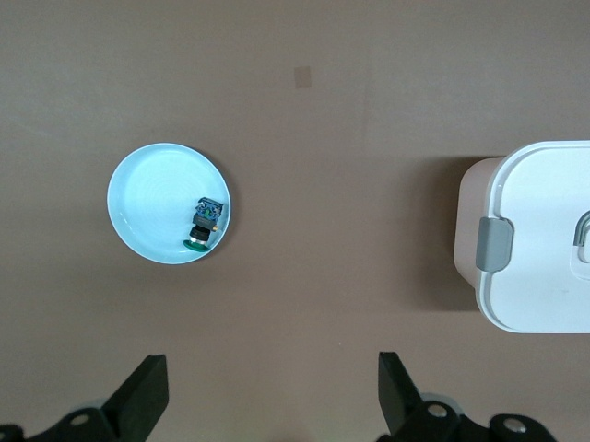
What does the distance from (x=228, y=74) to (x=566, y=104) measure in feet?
1.648

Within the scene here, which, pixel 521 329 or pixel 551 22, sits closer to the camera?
pixel 521 329

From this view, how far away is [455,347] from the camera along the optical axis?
23.92 inches

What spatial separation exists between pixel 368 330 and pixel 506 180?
0.325 m

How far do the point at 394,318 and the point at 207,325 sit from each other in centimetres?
31.1

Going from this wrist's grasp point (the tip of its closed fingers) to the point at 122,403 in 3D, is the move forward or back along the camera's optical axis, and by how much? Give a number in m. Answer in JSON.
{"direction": "back", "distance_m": 0.051}

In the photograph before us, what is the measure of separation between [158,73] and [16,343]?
507mm

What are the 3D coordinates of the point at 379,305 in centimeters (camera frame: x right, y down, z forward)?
(13.4, 13.3, 59.0)

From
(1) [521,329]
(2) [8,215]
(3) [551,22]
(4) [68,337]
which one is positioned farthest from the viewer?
(4) [68,337]

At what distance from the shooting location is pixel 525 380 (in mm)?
621

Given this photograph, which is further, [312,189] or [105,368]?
[105,368]

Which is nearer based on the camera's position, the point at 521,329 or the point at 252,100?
the point at 521,329

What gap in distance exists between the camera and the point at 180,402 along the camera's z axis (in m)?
0.624

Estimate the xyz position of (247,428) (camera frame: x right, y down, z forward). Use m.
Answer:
(-0.091, 0.366, 0.637)

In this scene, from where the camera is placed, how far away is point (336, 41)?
1.660ft

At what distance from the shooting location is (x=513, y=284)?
421 millimetres

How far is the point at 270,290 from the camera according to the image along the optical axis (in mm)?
583

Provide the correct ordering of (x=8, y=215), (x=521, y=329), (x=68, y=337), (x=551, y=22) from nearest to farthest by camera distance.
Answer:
(x=521, y=329), (x=551, y=22), (x=8, y=215), (x=68, y=337)

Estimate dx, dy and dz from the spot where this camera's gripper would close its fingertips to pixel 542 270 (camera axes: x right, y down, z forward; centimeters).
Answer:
(29.9, -0.9, 25.3)

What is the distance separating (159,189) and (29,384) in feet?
1.383

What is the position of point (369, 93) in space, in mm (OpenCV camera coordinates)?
(104, -193, 521)

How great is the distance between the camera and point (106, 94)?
1.694 ft

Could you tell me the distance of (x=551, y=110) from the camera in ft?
1.734

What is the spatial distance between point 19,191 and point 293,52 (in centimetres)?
46.6

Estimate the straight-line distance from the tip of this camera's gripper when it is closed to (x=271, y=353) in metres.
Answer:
0.470

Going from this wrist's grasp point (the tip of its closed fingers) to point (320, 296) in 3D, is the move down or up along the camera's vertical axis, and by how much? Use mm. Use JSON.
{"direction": "down", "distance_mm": 54}

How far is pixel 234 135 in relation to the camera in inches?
20.92
